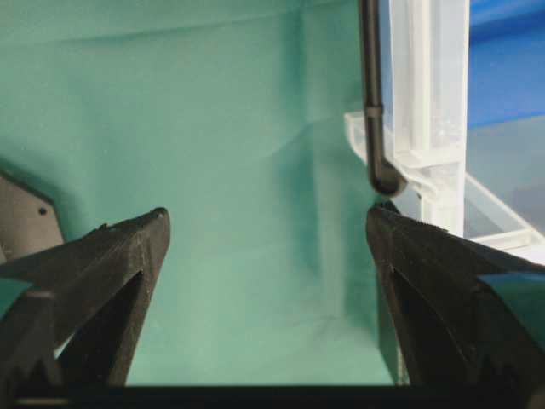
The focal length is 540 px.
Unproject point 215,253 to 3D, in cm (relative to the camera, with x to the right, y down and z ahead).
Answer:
(-3.5, 3.9, 39.7)

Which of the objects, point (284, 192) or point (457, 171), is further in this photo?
point (284, 192)

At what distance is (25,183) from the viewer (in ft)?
1.176

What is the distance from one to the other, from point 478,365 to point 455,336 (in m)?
0.010

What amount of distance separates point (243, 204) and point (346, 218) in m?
0.077

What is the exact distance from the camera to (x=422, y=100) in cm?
21.0

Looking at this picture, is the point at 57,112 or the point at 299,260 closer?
the point at 57,112

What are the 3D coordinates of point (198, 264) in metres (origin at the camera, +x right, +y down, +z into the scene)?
(-0.048, 0.047, 0.399)

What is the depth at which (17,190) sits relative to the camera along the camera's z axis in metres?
0.346

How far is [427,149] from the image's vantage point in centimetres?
21.7

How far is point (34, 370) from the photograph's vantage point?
3.55 inches

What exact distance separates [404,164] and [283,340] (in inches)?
9.98

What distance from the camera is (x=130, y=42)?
1.084 ft

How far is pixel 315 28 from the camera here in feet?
1.114

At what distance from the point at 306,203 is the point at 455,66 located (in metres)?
0.197

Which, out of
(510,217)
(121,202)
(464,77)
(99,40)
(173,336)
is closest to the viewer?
(464,77)

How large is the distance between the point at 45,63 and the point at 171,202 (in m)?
0.119

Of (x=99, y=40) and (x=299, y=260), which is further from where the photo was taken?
(x=299, y=260)

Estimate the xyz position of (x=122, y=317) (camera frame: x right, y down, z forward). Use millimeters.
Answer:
(-35, 29, 136)

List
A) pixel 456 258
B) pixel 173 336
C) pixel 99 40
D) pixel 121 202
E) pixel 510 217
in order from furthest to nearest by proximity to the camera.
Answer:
pixel 173 336 > pixel 121 202 > pixel 99 40 > pixel 510 217 > pixel 456 258

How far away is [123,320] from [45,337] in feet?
0.141

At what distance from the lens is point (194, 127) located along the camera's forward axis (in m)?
0.357

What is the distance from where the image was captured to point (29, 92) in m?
0.336
